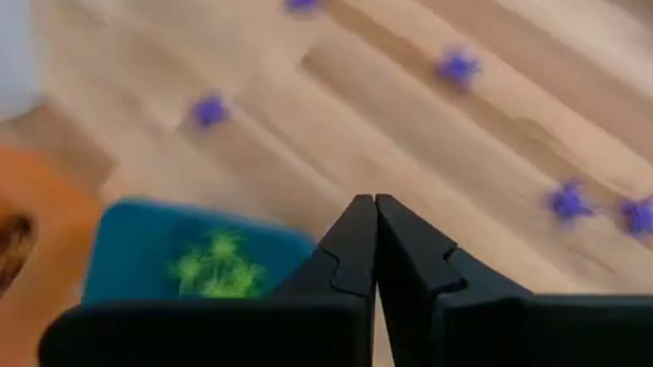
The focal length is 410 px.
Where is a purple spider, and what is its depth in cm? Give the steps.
Position in the image: (638, 210)
Edge pixels: (643, 199), (645, 236)
Size in the image = sqrt((645 - 643)**2 + (236 - 199)**2) = 37 px
Physical size ~ 2.2 cm
Depth = focal length * physical size / size in the image = 410 * 2.2 / 37 = 24.4 cm
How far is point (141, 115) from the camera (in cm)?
30.2
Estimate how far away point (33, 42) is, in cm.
32.0
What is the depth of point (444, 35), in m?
0.278
